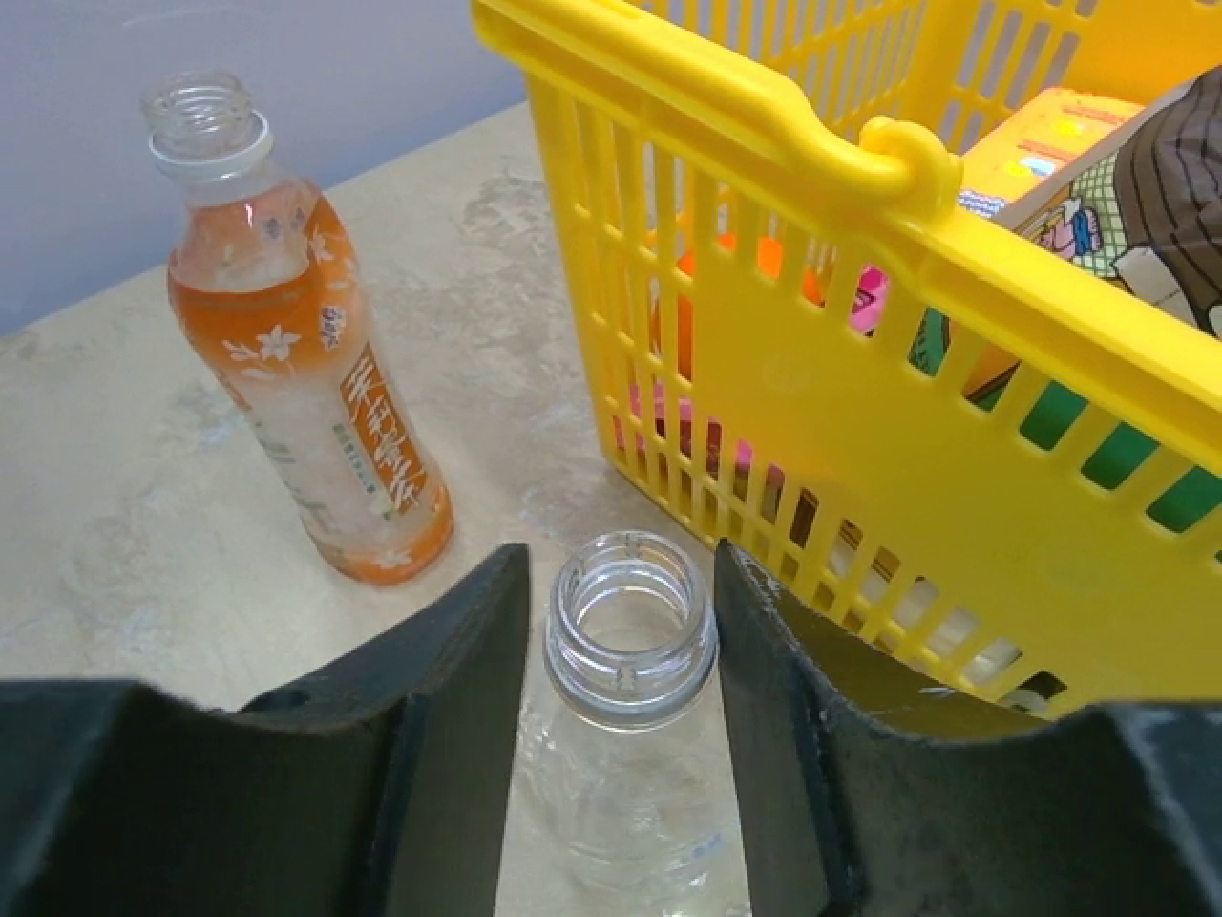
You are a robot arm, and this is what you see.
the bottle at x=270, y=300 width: 5.3 centimeters
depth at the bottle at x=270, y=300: 21.6 centimeters
